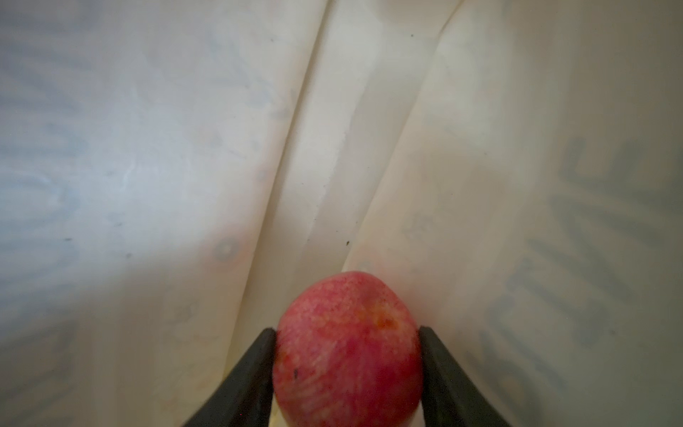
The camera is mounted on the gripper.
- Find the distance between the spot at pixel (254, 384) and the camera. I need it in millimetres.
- Around 70 millimetres.
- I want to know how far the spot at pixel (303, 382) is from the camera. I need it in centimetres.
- Around 7.4 centimetres.
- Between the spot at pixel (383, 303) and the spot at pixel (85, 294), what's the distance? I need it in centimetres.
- Around 11.8 centimetres.
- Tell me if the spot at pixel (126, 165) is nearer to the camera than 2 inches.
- No.
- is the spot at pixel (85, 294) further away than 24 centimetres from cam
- No.
